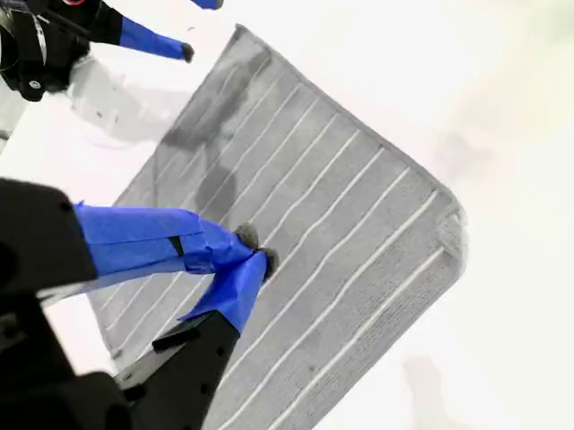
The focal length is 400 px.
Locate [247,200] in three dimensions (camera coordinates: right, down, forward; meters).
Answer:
(-0.034, -0.012, 0.324)

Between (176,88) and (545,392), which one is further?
(176,88)

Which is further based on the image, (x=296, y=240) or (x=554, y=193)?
(x=296, y=240)

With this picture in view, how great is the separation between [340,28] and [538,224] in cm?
19.5

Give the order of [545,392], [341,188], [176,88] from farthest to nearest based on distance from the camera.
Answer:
[176,88], [341,188], [545,392]

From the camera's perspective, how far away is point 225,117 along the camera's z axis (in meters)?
0.35

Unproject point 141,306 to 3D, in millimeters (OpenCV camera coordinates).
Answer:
(-134, 83, 366)

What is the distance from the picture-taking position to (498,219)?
23.2cm

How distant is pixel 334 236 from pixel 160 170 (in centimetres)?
19.7

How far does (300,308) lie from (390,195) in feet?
0.32

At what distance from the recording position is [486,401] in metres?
0.22

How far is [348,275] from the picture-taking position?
26.8 centimetres

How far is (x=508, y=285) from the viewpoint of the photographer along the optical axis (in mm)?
225

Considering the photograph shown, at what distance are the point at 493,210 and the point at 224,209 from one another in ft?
0.65

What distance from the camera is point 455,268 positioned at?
24.0cm

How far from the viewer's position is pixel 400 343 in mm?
250

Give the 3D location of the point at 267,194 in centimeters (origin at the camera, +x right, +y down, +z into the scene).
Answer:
(-1.8, -1.5, 31.5)

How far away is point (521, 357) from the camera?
0.22 meters

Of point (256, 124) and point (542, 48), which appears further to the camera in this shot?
point (256, 124)

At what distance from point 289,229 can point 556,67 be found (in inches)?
7.48

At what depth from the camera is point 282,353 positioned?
280 mm

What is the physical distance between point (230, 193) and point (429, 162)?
0.16 metres

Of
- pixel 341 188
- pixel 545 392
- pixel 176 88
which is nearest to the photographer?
pixel 545 392
